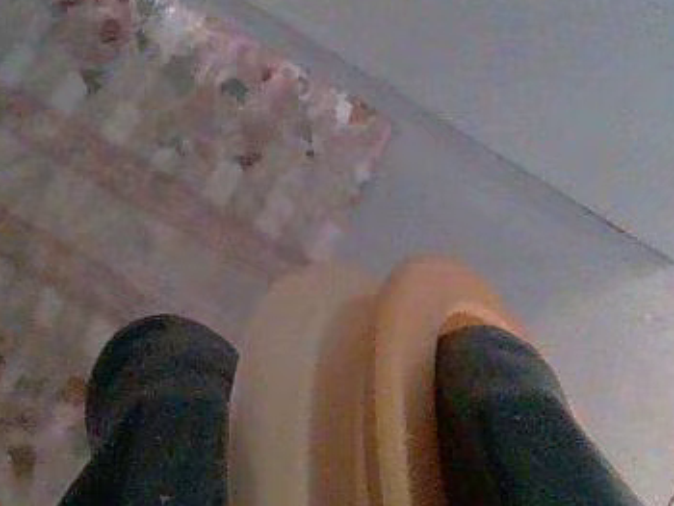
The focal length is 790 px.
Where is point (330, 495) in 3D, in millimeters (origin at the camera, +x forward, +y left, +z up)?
(67, 1, -21)

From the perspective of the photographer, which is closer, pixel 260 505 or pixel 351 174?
pixel 260 505

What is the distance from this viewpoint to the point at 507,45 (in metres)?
0.474

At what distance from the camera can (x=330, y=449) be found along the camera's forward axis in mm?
70

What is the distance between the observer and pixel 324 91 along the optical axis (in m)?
0.668

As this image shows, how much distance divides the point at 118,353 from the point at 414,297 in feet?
0.112

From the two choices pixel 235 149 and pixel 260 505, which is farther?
pixel 235 149

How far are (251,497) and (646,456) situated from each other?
0.670 metres

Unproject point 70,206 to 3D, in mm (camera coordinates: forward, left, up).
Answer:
(655, 227, 39)

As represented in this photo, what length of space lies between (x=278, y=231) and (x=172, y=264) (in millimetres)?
94

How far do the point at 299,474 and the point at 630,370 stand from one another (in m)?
0.653

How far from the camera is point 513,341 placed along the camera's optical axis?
8.3cm

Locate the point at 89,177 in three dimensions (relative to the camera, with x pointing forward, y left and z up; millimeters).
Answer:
(656, 210, 64)

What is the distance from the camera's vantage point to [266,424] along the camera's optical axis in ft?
0.238

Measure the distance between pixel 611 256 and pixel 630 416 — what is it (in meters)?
0.135

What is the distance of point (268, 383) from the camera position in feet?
0.251

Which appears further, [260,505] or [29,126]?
[29,126]

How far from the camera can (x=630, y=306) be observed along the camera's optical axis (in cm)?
67.0

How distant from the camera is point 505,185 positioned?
26.37 inches

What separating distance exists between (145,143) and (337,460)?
0.622 meters

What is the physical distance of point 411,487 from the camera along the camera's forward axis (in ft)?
0.220
